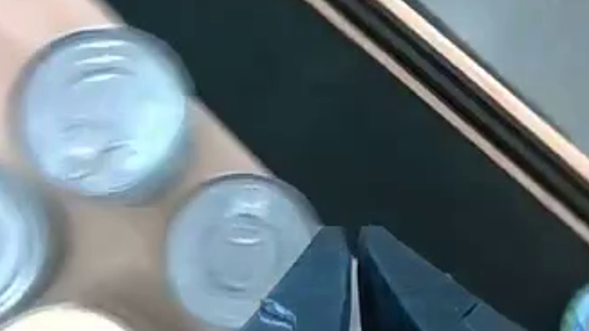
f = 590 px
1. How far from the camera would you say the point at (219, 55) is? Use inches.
Close to 16.8 inches.
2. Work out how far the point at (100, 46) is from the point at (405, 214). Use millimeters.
Around 232 millimeters, point to point.
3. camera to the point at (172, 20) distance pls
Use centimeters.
Estimated at 42.9 centimeters.
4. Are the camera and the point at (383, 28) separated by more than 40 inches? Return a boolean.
False
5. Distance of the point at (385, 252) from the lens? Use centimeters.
Maybe 9.1 centimeters.
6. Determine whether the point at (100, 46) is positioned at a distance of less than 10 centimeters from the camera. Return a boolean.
False
